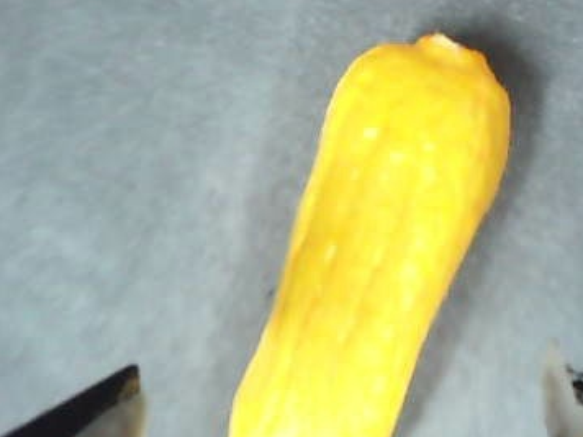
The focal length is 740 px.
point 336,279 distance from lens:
156 mm
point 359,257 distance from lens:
155 mm
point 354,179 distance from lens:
157 mm
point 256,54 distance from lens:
194 mm
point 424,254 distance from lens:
152 mm
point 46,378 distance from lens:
210 mm
